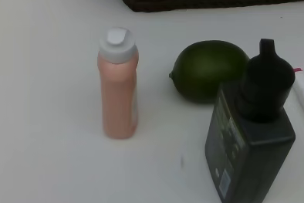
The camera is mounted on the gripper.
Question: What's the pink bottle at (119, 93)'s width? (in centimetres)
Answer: 3 cm

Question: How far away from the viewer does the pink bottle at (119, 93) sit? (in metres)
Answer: 0.38 m

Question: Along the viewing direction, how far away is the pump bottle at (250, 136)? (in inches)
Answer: 12 in

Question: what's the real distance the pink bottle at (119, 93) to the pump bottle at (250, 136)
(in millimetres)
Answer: 118 mm

